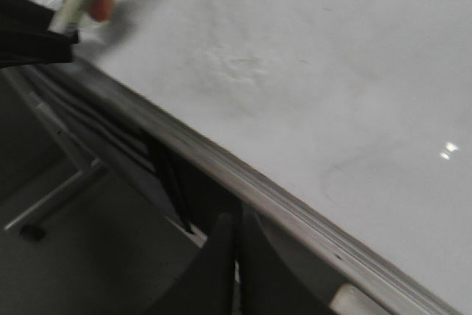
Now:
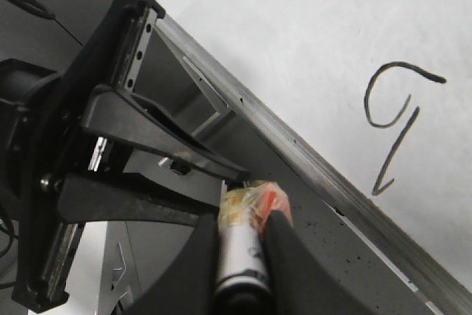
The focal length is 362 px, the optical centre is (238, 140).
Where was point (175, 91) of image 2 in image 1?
[31, 150]
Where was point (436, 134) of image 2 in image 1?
[178, 20]
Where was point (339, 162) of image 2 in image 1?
[123, 71]
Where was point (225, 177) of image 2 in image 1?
moved
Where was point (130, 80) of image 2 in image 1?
moved
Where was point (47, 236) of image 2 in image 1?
out of view
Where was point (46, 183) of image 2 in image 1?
out of view
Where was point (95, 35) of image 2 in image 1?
moved
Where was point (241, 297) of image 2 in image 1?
moved
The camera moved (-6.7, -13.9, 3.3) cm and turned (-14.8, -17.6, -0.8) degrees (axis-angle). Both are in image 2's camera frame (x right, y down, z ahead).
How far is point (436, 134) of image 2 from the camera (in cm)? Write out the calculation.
Same point in image 1: (178, 20)
Lens distortion: small
Corrected for the turn = (178, 20) rotated by (14.8, 17.6, 0.8) degrees = (293, -96)
Disparity in y = -96 − 134 = -230 px
Pixels from centre = -96 − 140 = -236 px
Depth = (focal length × move down − pixels from centre × move ahead) ÷ disparity = (362 × (-13.9) − (-236) × 3.3) ÷ (-230) = (-5031.8 − (-778.8)) ÷ (-230) = -4253 ÷ (-230) = 18.5 cm
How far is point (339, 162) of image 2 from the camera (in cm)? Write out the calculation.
Same point in image 1: (123, 71)
Lens distortion: small
Corrected for the turn = (123, 71) rotated by (14.8, 17.6, 0.8) degrees = (235, -29)
Disparity in y = -29 − 162 = -191 px
Pixels from centre = -29 − 140 = -169 px
Depth = (focal length × move down − pixels from centre × move ahead) ÷ disparity = (362 × (-13.9) − (-169) × 3.3) ÷ (-191) = (-5031.8 − (-557.7)) ÷ (-191) = -4474.1 ÷ (-191) = 23.4 cm
